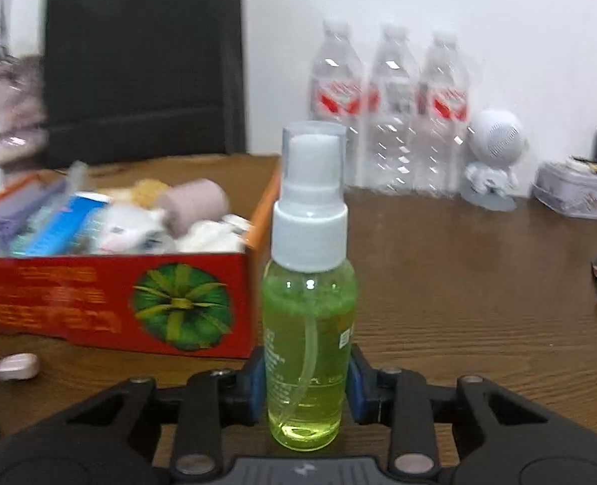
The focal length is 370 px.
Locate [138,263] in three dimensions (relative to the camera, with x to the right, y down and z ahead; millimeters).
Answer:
(-82, 10, 180)

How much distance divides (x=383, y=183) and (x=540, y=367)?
35.8 cm

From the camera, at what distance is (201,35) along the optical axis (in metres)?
0.338

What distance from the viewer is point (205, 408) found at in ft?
0.241

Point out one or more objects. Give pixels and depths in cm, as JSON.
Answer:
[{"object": "green spray bottle", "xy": [308, 325], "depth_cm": 10.8}, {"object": "box", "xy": [105, 300], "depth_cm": 19.3}]

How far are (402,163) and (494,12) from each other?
0.269 metres

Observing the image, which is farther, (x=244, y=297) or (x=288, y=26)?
(x=288, y=26)

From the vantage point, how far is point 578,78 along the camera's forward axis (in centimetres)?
41.7

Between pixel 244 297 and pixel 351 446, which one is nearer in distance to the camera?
pixel 351 446

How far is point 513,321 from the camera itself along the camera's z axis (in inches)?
9.36

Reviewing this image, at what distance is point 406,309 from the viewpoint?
0.842 feet

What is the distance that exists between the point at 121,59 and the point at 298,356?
1.300ft

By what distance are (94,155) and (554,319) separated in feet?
1.666

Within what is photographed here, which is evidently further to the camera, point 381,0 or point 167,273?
point 381,0

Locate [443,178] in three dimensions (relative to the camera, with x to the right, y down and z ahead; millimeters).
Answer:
(203, -92, 490)

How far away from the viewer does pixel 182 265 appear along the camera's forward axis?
180 millimetres

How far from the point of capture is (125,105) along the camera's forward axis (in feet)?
1.236

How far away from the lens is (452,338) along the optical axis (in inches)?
8.86
